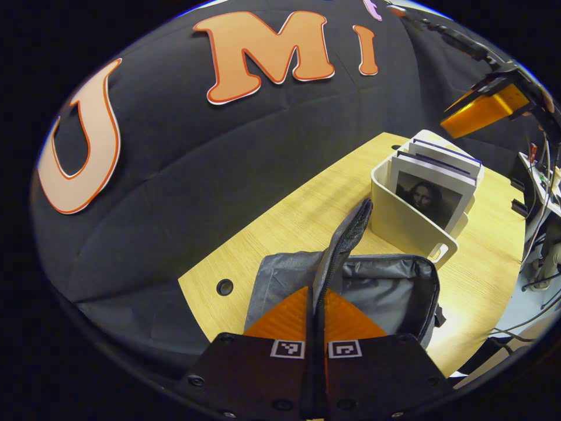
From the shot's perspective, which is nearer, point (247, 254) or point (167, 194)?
point (167, 194)

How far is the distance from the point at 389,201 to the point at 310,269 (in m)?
0.24

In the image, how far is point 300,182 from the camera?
2.053 ft

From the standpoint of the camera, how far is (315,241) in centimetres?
48.4

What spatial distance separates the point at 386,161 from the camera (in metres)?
0.35

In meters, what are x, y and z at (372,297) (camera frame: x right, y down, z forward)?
(0.174, 0.195, 0.297)

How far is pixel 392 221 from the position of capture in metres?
0.34

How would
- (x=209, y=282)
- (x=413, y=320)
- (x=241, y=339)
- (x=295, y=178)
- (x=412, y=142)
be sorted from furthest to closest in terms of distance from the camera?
(x=295, y=178) > (x=209, y=282) > (x=412, y=142) > (x=413, y=320) > (x=241, y=339)

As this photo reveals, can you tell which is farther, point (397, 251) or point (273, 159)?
point (273, 159)

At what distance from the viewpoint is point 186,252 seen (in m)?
0.49

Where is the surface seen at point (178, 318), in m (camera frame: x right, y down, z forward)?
(-0.345, 0.377, 0.433)

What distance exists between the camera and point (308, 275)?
1.262 ft

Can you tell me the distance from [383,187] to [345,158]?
433 mm

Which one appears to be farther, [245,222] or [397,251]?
[245,222]

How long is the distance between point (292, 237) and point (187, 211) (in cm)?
29.2

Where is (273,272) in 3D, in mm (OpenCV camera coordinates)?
(-19, 163, 418)

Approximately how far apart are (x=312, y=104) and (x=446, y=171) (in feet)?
1.32

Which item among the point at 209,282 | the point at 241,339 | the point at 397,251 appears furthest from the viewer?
the point at 209,282

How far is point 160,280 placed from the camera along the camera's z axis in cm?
45.8

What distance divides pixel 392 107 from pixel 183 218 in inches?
40.25

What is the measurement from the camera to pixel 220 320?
38.8 cm

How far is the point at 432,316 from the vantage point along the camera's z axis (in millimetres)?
191

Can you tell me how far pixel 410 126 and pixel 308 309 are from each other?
1252mm
